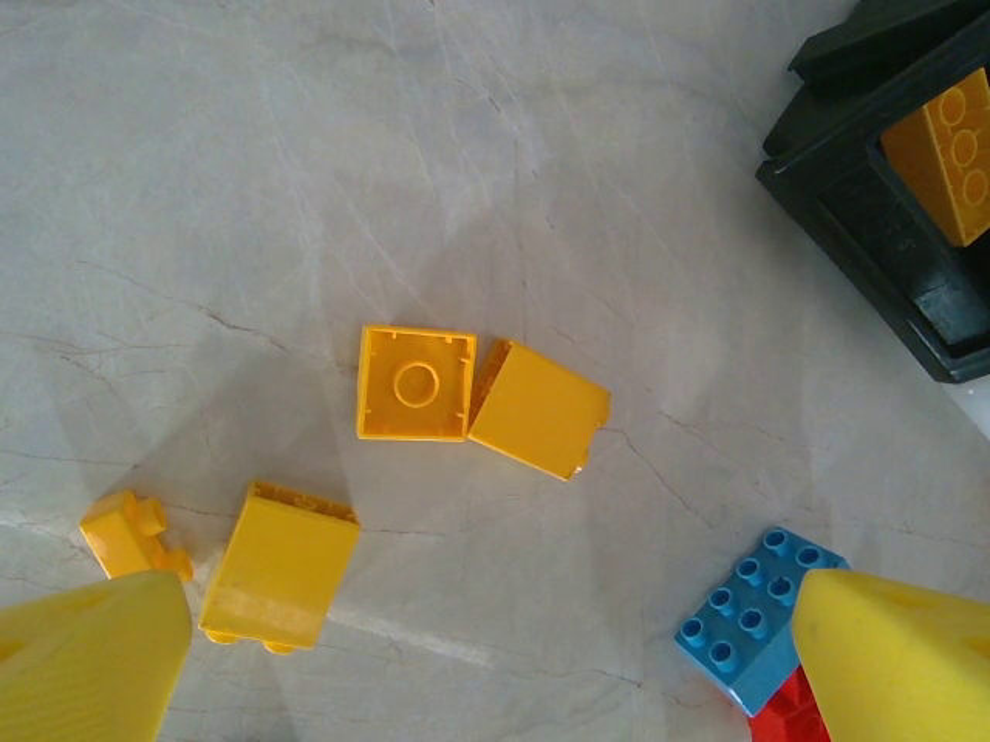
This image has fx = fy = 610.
**Question:** how much to nudge the hand left or right for the studded blue brick near 737,637
A rough figure will do.
**Answer:** In the left-right direction, the studded blue brick near 737,637 is displaced from the claw by 4 inches to the right.

**Question:** How far does the hand have to reach forward to get level with the studded blue brick near 737,637? A rough figure will do.
**Answer:** Projected onto the approach axis, the distance from the fingertips to the studded blue brick near 737,637 comes to 3 inches.

**Question:** In image space from the wrist cam, does the gripper go up or down toward the studded blue brick near 737,637?
**Answer:** In the gripper's camera frame, the direction toward the studded blue brick near 737,637 is down.

